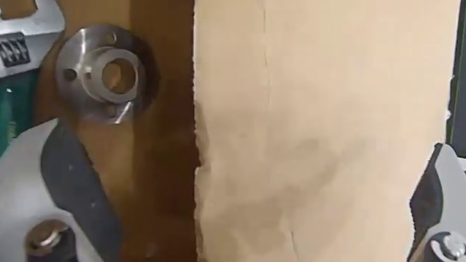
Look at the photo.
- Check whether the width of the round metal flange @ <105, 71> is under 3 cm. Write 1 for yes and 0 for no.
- 0
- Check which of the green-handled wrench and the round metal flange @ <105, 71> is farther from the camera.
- The round metal flange
